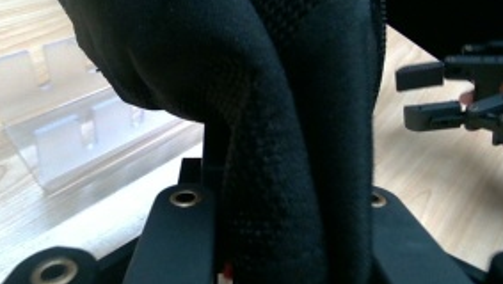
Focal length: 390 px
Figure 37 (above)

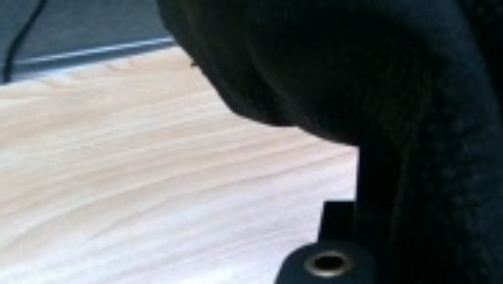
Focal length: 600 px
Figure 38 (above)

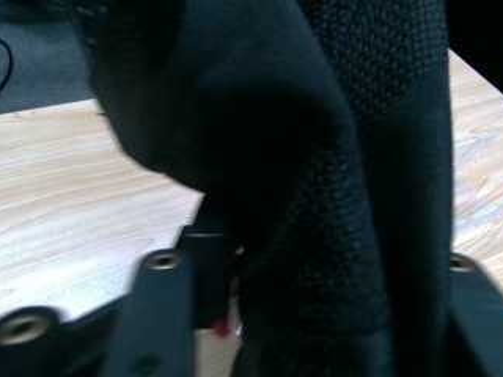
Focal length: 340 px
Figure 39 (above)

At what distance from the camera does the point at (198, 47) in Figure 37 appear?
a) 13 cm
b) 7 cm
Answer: b)
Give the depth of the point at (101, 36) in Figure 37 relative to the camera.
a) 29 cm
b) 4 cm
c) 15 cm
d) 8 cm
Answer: d)
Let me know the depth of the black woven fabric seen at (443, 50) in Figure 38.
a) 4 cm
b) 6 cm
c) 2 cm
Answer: b)
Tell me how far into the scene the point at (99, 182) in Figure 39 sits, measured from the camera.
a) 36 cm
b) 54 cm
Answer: a)
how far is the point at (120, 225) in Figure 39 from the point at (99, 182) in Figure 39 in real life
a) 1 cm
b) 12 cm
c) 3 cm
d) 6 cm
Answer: d)
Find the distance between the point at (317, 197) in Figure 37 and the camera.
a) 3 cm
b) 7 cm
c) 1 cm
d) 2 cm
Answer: b)
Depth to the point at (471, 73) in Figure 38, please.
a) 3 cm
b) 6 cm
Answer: b)
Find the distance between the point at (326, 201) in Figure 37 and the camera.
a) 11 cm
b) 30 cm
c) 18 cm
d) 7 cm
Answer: d)
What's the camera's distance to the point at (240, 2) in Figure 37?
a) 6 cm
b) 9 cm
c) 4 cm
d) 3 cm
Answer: a)
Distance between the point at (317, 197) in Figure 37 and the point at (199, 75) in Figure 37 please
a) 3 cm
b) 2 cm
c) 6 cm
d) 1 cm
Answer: a)
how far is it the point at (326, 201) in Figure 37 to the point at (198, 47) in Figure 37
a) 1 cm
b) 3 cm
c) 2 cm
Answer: b)
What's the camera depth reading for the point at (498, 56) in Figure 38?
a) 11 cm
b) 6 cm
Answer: b)
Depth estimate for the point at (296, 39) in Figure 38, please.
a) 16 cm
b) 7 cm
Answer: b)
